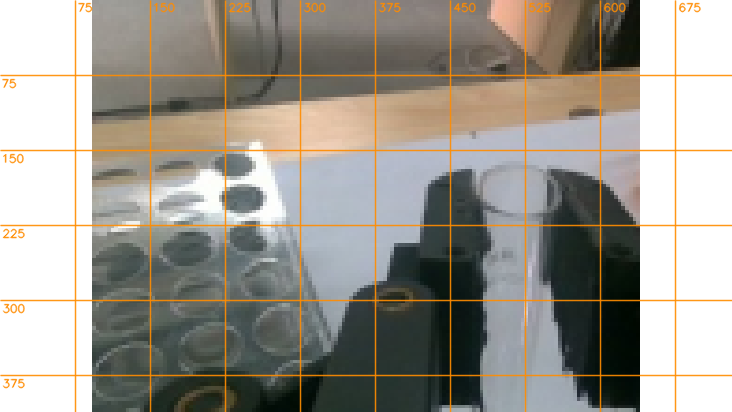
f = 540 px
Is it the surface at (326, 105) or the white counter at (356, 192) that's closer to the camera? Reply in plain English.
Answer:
Weighing the surface at (326, 105) against the white counter at (356, 192) for camera distance, the nearer is the white counter at (356, 192).
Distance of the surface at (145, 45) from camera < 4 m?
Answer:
Yes
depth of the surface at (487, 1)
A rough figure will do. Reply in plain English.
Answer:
Along the camera's viewing axis, the surface at (487, 1) is 2.43 m out.
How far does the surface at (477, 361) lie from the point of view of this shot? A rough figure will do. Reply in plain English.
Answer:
The surface at (477, 361) has a depth from the camera of 0.08 m.
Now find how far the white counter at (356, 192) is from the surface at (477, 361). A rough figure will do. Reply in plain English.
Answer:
The distance from the surface at (477, 361) to the white counter at (356, 192) is 0.28 m.
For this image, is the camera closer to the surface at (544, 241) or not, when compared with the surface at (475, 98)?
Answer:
Yes
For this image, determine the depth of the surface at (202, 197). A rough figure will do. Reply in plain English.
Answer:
From where the picture was taken, the surface at (202, 197) is about 0.24 m away.
